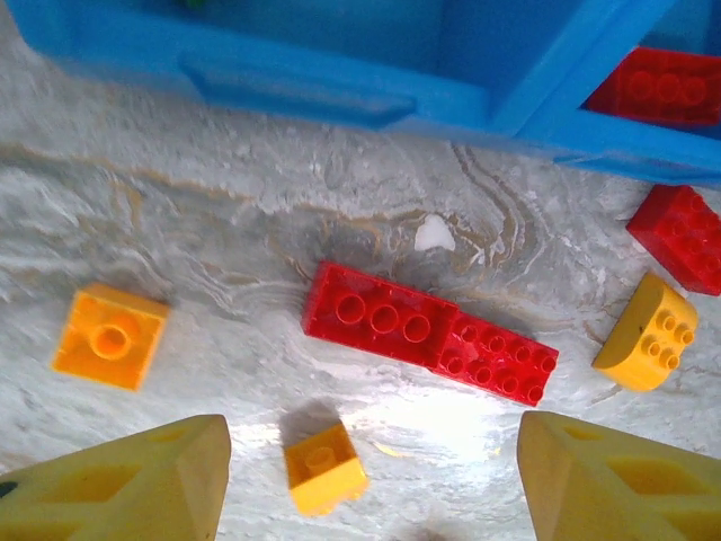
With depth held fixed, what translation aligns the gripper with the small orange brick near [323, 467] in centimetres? Left 2.0 centimeters; down 8.7 centimeters
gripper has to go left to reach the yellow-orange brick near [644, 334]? No
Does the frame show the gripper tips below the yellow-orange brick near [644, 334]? Yes
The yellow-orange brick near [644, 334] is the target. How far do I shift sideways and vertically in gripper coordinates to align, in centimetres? Right 14.7 centimeters; down 6.1 centimeters
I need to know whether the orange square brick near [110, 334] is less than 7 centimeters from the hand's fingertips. No
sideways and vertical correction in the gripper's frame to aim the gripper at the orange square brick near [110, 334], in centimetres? Left 10.0 centimeters; down 2.3 centimeters
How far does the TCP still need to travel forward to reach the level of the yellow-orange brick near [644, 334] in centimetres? 13.1 centimeters
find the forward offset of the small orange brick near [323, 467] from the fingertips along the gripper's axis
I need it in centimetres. 6.6 centimeters
